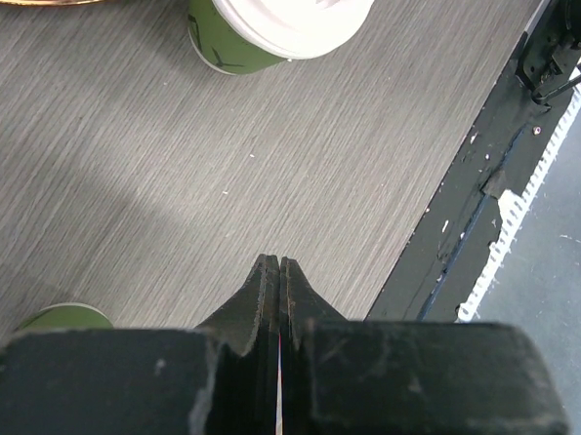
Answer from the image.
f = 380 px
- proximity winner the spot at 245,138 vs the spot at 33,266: the spot at 33,266
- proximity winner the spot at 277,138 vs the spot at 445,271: the spot at 277,138
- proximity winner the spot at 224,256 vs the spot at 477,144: the spot at 224,256
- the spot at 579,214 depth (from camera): 48 centimeters
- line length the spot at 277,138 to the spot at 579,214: 42 centimeters
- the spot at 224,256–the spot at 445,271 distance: 23 centimeters
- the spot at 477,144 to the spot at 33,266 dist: 40 centimeters
